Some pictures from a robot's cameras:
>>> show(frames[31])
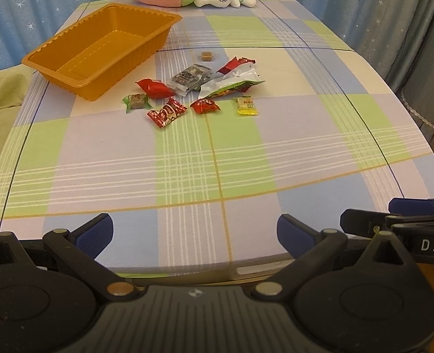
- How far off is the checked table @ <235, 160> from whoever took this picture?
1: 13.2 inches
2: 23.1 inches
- 1: 13.2 inches
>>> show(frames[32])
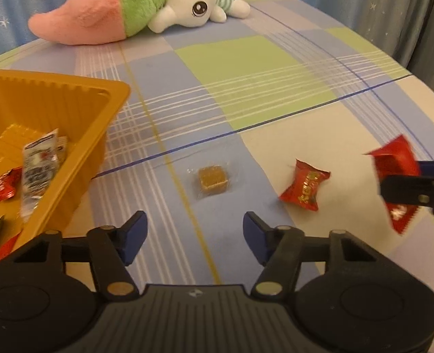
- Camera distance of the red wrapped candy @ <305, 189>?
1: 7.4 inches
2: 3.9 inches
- 1: 7.4 inches
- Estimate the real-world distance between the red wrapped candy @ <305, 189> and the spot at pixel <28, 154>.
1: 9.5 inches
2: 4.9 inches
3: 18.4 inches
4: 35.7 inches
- 1: 9.5 inches
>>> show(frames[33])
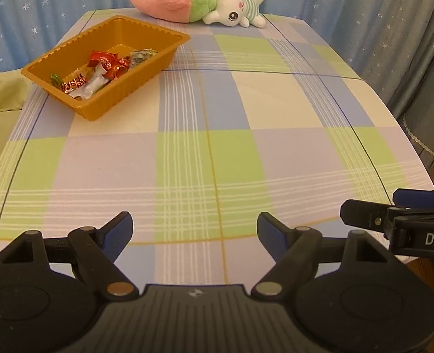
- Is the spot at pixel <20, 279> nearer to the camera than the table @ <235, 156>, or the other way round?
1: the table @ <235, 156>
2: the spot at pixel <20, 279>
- 2: the spot at pixel <20, 279>
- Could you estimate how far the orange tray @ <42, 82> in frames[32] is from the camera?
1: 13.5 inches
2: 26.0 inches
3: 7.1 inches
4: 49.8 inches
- 3: 7.1 inches
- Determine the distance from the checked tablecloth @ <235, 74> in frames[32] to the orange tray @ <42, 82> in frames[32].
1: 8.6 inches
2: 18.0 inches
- 1: 8.6 inches
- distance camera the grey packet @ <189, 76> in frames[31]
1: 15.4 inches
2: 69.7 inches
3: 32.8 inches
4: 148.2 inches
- 1: 15.4 inches
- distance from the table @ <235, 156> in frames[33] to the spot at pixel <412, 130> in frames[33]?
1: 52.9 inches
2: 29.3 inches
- 1: 52.9 inches
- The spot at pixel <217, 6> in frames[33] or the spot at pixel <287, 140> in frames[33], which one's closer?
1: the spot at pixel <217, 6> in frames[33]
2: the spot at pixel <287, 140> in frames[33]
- 2: the spot at pixel <287, 140> in frames[33]
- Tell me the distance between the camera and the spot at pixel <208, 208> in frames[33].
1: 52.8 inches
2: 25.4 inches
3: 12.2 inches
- 3: 12.2 inches
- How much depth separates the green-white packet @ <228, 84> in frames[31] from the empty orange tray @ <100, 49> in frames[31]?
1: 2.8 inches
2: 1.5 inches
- 1: 2.8 inches
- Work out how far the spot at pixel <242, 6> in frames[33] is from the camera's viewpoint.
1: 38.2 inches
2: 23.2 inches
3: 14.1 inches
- 2: 23.2 inches
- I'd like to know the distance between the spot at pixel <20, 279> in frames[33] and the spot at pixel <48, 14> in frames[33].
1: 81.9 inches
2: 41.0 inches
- 2: 41.0 inches
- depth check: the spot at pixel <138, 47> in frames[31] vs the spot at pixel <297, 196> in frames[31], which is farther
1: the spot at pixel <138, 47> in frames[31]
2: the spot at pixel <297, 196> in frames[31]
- 1: the spot at pixel <138, 47> in frames[31]
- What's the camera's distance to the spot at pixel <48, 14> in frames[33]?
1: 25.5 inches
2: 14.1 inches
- 1: 25.5 inches
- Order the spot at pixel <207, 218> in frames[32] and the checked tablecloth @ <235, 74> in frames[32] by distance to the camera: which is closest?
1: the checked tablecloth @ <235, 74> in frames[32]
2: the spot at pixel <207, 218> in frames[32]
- 2: the spot at pixel <207, 218> in frames[32]
